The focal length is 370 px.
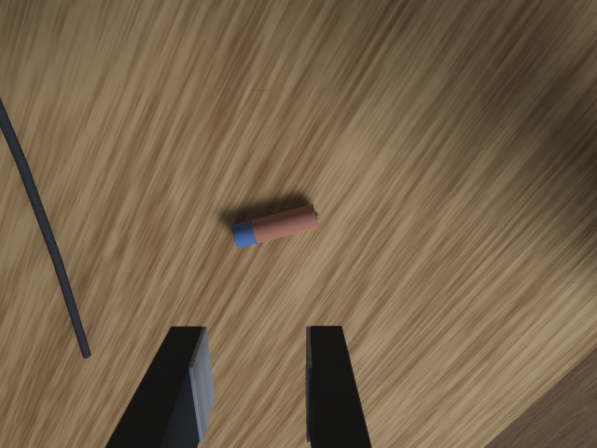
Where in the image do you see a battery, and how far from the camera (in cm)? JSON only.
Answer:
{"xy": [275, 226], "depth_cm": 21.5}

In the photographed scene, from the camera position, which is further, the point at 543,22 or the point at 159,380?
the point at 543,22

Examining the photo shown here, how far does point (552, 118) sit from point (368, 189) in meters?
0.11

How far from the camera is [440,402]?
0.952 feet

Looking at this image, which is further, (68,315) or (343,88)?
(68,315)

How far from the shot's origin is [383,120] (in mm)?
206

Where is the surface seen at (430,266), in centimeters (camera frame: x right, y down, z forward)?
(8.6, 2.8, 24.2)

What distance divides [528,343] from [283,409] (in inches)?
7.43

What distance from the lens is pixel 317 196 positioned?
0.730ft

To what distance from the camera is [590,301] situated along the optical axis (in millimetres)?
255

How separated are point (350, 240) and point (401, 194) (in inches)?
1.65

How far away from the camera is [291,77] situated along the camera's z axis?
197mm

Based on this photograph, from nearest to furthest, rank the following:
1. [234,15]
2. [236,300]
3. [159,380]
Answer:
1. [159,380]
2. [234,15]
3. [236,300]

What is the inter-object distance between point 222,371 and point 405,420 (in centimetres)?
15.1

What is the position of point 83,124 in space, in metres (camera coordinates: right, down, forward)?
(-0.118, -0.055, 0.204)

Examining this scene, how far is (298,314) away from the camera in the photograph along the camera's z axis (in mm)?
255

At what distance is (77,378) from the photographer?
27.5 centimetres

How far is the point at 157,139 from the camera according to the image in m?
0.21
